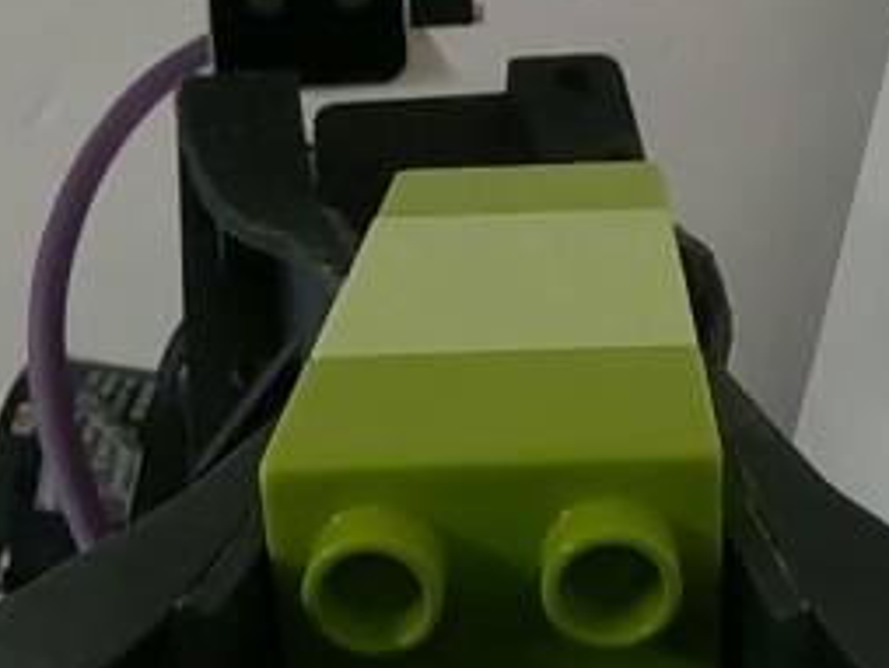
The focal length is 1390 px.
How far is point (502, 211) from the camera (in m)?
0.149
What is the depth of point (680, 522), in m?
0.094
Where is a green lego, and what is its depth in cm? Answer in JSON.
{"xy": [491, 466], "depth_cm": 9.2}
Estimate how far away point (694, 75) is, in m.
0.799
